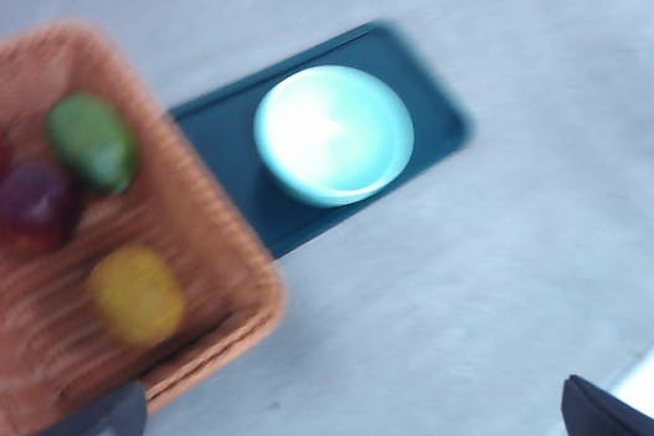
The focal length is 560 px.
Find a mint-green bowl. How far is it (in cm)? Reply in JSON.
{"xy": [331, 133], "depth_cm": 50.8}
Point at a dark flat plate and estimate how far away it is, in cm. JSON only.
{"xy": [436, 109], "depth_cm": 55.7}
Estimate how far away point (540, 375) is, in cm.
47.4
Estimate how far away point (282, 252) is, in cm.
46.7
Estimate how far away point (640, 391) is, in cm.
48.7
